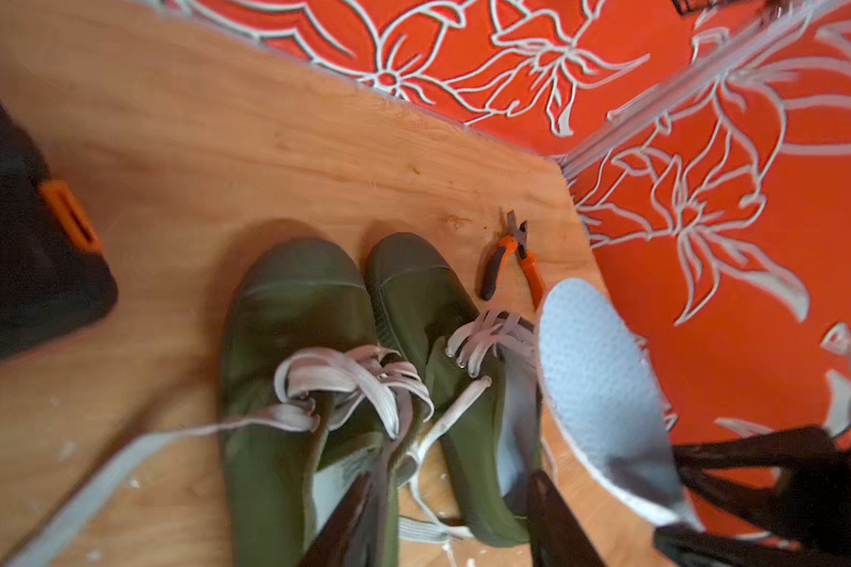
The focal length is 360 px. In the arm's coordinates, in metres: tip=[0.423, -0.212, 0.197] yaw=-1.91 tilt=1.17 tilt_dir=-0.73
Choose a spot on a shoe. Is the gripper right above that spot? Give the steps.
Shoe: at (288, 318)
Going straight down, the gripper lands at: (280, 503)
Offset right in the picture ≈ -0.012 m (measured parallel to the ground, though from here the point appears right of the landing spot)
Offset up in the picture ≈ 0.097 m
Picture right, in the arm's axes = (cos(yaw), sin(yaw)) = (cos(-1.91), sin(-1.91)) = (-0.333, -0.943)
Picture up, in the arm's axes = (-sin(yaw), cos(yaw)) = (0.943, -0.333)
Move = offset right * picture right + offset up * picture up = -0.012 * (-0.333, -0.943) + 0.097 * (0.943, -0.333) = (0.095, -0.021) m
New position = tip + move = (0.423, -0.212) + (0.095, -0.021) = (0.518, -0.233) m
Length of the move = sqrt(0.095^2 + (-0.021)^2) = 0.097 m
Lined up (within 0.02 m)? 0.097 >= 0.02, so no
